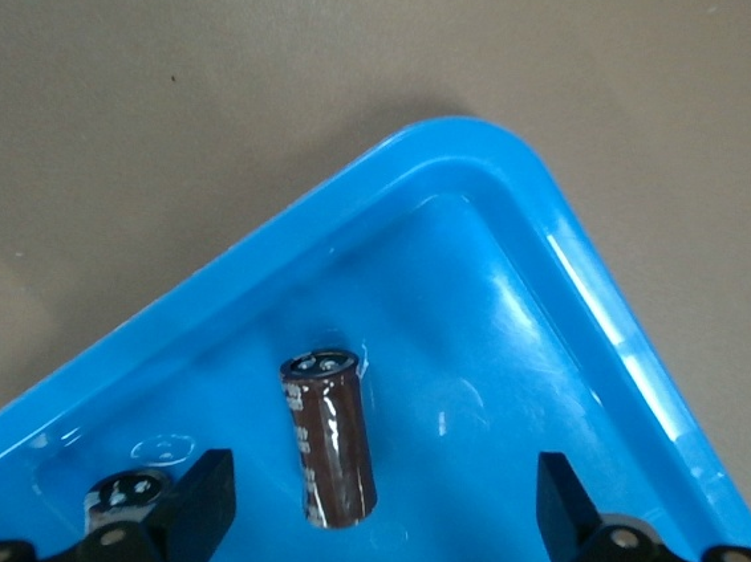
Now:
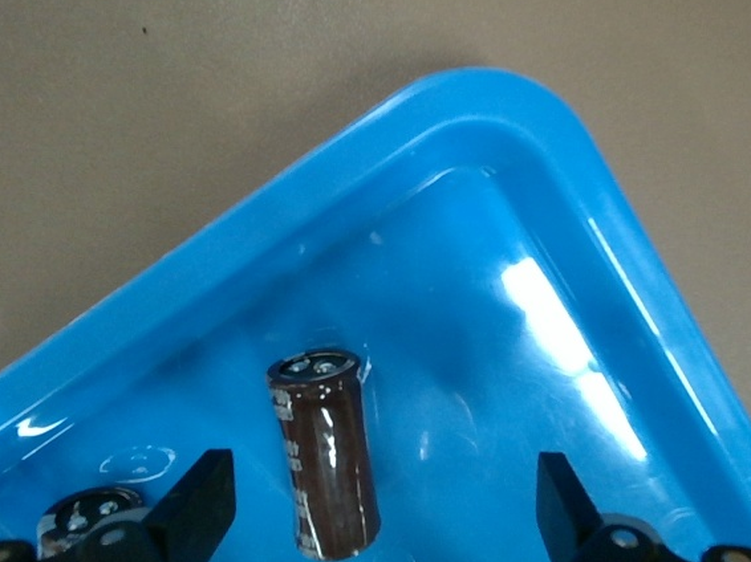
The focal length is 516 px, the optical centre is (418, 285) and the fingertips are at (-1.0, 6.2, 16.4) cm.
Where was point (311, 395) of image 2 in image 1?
[317, 389]
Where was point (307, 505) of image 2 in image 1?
[314, 482]
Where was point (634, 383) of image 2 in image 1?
[597, 383]
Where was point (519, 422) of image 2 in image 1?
[497, 410]
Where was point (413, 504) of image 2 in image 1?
[405, 480]
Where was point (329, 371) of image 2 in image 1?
[332, 368]
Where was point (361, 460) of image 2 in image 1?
[360, 443]
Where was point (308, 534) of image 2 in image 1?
[315, 506]
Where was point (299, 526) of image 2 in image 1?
[307, 500]
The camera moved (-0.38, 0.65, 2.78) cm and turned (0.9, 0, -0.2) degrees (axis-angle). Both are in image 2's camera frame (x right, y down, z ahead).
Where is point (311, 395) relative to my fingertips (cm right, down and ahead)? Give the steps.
In image 1: (317, 389)
Lens distortion: small
Corrected for the turn = (317, 389) rotated by (-0.9, 0, 0.2) degrees = (316, 397)
Shift in x = 316 - 311 = 5 px, too small to triangulate
Estimated depth ≈ 14.8 cm
Right of the camera = (x - centre x) * depth / focal length = (311 - 418) * 14.8 / 516 = -3.1 cm
Down from the camera = (y - centre y) * depth / focal length = (395 - 285) * 14.8 / 516 = 3.2 cm
From the fingertips = (right, down, depth) - fingertips = (-3.1, 3.2, 14.8) - (-1.0, 6.2, 16.4) = (-2.1, -3.0, -1.6) cm
If I closed now, would that point be between the fingertips? no
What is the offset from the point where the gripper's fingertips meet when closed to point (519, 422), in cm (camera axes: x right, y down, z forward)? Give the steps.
In image 1: (497, 410)
Lens distortion: small
Corrected for the turn = (497, 410) rotated by (-0.9, 0, 0.2) degrees = (497, 419)
Shift in x = 497 - 519 = -22 px
Pixels from centre = 497 - 418 = 79 px
Depth = (focal length * move right - pixels from centre * move ahead) / shift = (516 * (-0.38) - 79 * 2.78) / (-22) = (-196.08 - 219.62) / (-22) = -415.7 / (-22) = 18.9 cm
Right of the camera = (x - centre x) * depth / focal length = (519 - 418) * 18.9 / 516 = 3.7 cm
Down from the camera = (y - centre y) * depth / focal length = (422 - 285) * 18.9 / 516 = 5.0 cm
From the fingertips = (right, down, depth) - fingertips = (3.7, 5.0, 18.9) - (-1.0, 6.2, 16.4) = (4.7, -1.2, 2.5) cm
If I closed now, would that point be between the fingertips? no
